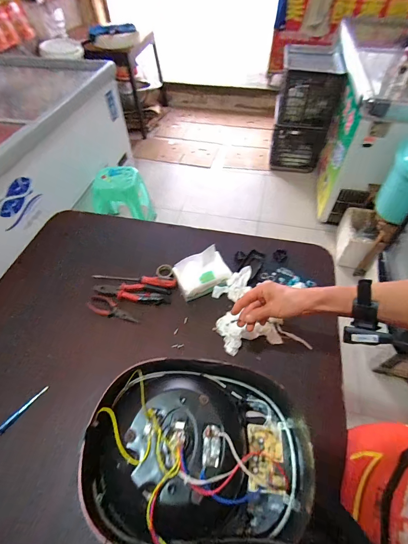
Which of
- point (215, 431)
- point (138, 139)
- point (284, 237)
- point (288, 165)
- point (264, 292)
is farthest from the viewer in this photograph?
point (138, 139)

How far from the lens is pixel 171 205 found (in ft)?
6.734

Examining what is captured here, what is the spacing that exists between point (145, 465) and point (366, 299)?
415 mm

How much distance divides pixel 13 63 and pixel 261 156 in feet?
6.545

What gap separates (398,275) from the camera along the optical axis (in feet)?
4.834

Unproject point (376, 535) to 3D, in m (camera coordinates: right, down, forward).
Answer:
(0.207, 0.316, 0.333)

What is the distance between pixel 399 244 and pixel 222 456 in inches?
58.13

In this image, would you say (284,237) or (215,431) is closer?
(215,431)

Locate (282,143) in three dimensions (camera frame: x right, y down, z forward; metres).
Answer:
(0.607, -0.997, 2.148)

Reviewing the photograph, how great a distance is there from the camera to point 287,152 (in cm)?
219.2

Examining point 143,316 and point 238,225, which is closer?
point 143,316

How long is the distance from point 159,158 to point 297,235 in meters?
1.391

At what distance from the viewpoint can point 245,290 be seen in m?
0.730

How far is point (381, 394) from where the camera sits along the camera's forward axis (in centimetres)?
127.5

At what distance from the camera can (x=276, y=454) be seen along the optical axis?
0.485 meters

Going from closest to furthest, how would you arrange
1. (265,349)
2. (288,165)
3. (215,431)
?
(215,431) < (265,349) < (288,165)

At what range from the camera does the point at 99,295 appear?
30.21 inches

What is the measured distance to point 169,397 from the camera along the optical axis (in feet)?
1.441

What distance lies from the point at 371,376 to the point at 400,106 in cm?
131.4

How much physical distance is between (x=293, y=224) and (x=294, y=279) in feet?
4.068

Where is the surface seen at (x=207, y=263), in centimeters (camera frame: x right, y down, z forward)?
(1.0, -2.3, 74.4)

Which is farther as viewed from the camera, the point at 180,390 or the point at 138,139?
the point at 138,139

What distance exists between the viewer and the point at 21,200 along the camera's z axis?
1.300 meters
